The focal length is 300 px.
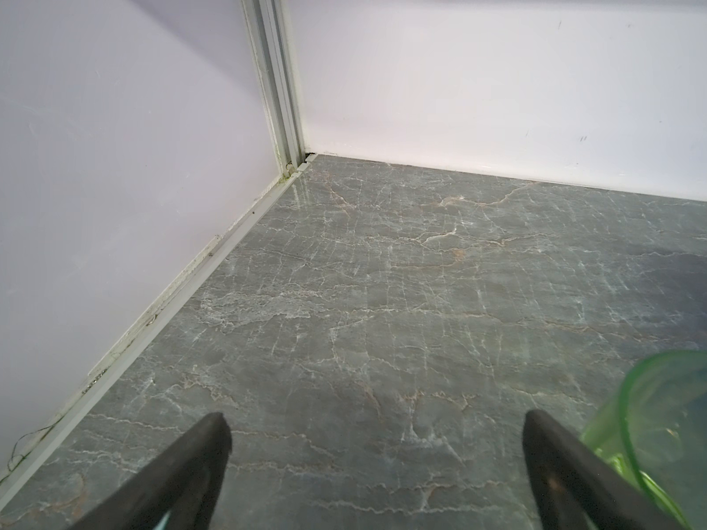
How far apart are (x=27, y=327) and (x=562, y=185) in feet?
1.72

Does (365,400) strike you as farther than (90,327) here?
No

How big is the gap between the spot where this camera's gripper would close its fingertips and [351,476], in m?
0.10

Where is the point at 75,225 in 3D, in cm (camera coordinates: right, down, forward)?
(-21.4, -2.9, 24.3)

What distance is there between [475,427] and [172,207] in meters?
0.33

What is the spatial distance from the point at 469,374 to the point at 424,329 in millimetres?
44

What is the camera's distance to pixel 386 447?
17.9 centimetres

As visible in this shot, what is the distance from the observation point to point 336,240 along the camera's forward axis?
1.028ft

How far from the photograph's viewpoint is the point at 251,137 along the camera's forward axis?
1.335ft

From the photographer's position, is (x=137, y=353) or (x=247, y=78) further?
(x=247, y=78)

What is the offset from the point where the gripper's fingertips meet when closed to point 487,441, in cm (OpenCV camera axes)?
(7.6, 4.9, 8.1)

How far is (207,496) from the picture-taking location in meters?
0.09

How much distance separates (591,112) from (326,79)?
0.33m

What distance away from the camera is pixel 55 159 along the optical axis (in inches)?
8.90

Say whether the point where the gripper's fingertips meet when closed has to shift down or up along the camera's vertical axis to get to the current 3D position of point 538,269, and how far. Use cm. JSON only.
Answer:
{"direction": "up", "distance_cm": 4.6}

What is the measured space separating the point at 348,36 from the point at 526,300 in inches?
14.04

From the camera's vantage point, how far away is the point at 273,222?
34.1cm

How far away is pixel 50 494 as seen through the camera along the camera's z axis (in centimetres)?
18.0

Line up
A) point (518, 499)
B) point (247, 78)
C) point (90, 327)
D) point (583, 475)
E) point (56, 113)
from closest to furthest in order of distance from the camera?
1. point (583, 475)
2. point (518, 499)
3. point (56, 113)
4. point (90, 327)
5. point (247, 78)

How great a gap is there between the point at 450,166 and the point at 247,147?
27.9 cm

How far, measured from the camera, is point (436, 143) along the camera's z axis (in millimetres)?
413

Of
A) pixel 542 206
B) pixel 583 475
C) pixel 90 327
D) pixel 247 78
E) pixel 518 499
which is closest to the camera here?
pixel 583 475

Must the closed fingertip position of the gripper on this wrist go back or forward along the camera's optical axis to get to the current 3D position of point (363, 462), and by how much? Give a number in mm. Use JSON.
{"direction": "forward", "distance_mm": 80}

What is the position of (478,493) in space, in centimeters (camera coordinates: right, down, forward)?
(6.8, 11.5, 16.0)

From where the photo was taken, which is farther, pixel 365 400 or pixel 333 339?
pixel 333 339

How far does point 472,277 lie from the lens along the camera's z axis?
26.5cm

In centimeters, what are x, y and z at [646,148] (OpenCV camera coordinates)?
(34.7, -12.9, 33.3)
